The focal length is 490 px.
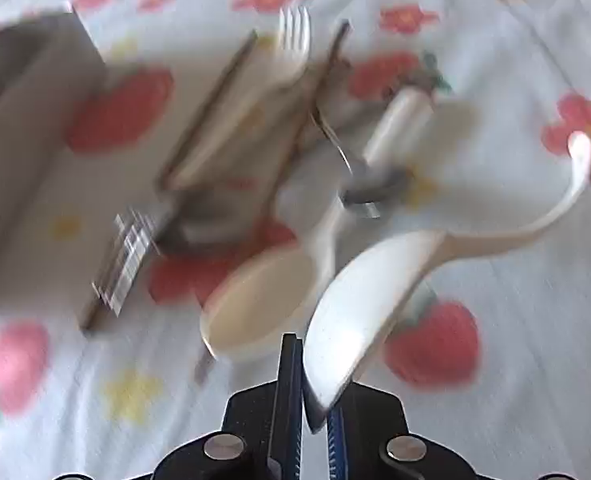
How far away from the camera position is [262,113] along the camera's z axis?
0.252m

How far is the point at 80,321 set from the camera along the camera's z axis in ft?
0.676

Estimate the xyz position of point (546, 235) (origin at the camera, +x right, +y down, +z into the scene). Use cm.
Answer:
(9.9, -0.2, 17.7)

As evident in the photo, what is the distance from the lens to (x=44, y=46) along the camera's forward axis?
1.056ft

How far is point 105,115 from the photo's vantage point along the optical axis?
0.287 meters

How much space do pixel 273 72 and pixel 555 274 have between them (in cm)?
18.6

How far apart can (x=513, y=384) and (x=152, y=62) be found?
287 mm

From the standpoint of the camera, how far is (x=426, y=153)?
0.212 metres

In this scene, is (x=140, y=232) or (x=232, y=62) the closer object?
(x=140, y=232)

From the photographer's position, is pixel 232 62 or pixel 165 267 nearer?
pixel 165 267

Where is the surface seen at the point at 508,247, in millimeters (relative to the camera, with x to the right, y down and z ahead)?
(79, 3, 172)

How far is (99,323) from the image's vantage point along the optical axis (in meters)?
0.203

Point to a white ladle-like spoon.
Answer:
(372, 298)

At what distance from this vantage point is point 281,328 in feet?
0.569

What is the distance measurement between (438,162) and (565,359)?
10.1cm

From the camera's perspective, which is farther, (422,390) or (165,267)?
(165,267)

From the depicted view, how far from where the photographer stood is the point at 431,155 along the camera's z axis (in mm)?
211

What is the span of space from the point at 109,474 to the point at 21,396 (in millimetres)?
62
